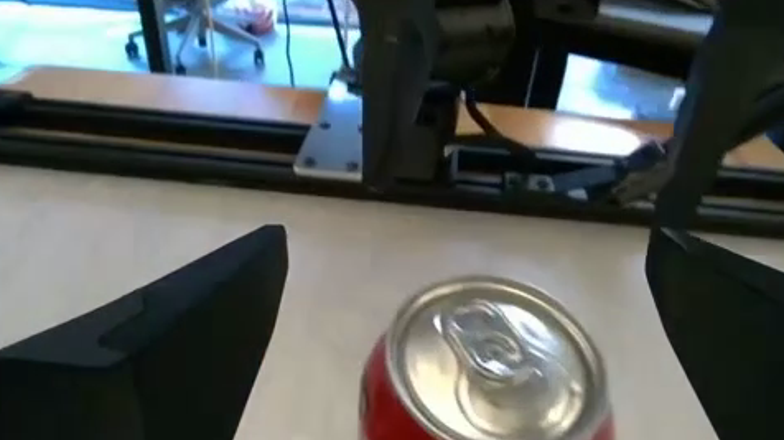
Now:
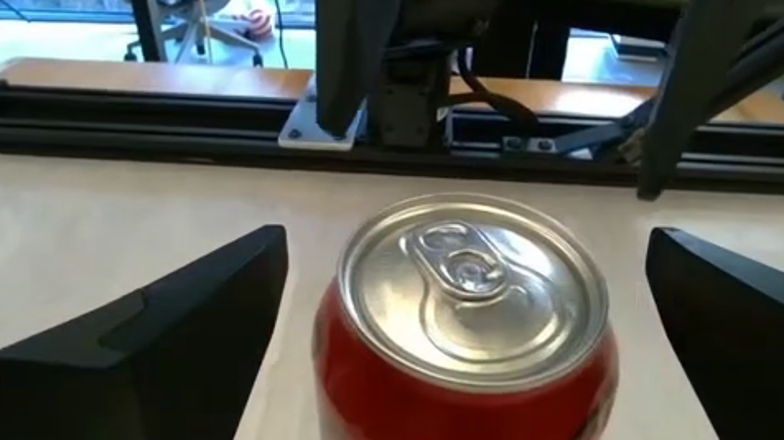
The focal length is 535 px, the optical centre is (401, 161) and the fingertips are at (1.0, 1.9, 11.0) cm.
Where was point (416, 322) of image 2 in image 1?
[452, 399]
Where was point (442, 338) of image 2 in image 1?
[474, 415]
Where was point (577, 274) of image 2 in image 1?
[583, 357]
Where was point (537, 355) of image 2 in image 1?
[552, 432]
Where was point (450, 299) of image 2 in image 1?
[480, 378]
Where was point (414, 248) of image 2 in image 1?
[448, 328]
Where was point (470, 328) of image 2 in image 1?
[496, 407]
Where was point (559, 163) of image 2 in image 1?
[557, 203]
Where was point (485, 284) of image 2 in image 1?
[508, 366]
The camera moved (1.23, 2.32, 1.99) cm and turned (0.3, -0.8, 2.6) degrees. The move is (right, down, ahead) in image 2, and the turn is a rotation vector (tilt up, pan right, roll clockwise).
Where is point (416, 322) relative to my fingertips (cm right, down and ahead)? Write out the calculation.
Same point in image 1: (452, 399)
Lens distortion: small
Corrected for the turn = (452, 399) rotated by (-0.3, 0.8, -2.6) degrees = (471, 400)
Disparity in y = 400 - 322 = 78 px
Pixels from centre = 400 - 161 = 239 px
Depth = (focal length * move down - pixels from centre * move ahead) / disparity = (535 * 2.32 - 239 * 1.99) / 78 = (1241.2 - 475.61) / 78 = 765.59 / 78 = 9.8 cm
Right of the camera = (x - centre x) * depth / focal length = (416 - 401) * 9.8 / 535 = 0.3 cm
Down from the camera = (y - centre y) * depth / focal length = (322 - 161) * 9.8 / 535 = 2.9 cm
From the fingertips = (right, down, depth) - fingertips = (0.3, 2.9, 9.8) - (1.0, 1.9, 11.0) = (-0.7, 1.0, -1.2) cm
Would the fingertips close on that exact spot? yes
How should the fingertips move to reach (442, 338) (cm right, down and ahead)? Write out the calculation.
Same point in image 1: (474, 415)
Lens distortion: small
Corrected for the turn = (474, 415) rotated by (-0.3, 0.8, -2.6) degrees = (493, 415)
Disparity in y = 415 - 338 = 77 px
Pixels from centre = 415 - 161 = 254 px
Depth = (focal length * move down - pixels from centre * move ahead) / disparity = (535 * 2.32 - 254 * 1.99) / 77 = (1241.2 - 505.46) / 77 = 735.74 / 77 = 9.6 cm
Right of the camera = (x - centre x) * depth / focal length = (442 - 401) * 9.6 / 535 = 0.7 cm
Down from the camera = (y - centre y) * depth / focal length = (338 - 161) * 9.6 / 535 = 3.2 cm
From the fingertips = (right, down, depth) - fingertips = (0.7, 3.2, 9.6) - (1.0, 1.9, 11.0) = (-0.3, 1.3, -1.4) cm
Would the fingertips close on that exact spot? yes
